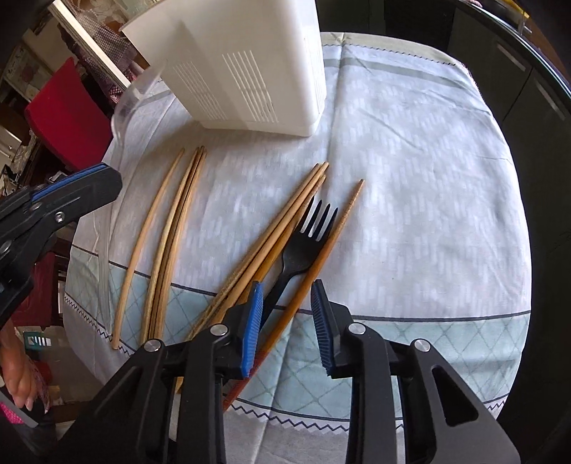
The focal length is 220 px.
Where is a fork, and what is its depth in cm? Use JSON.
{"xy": [302, 248], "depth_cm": 15.8}
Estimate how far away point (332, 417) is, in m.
0.119
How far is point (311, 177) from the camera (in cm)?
17.1
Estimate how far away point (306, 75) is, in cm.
11.9
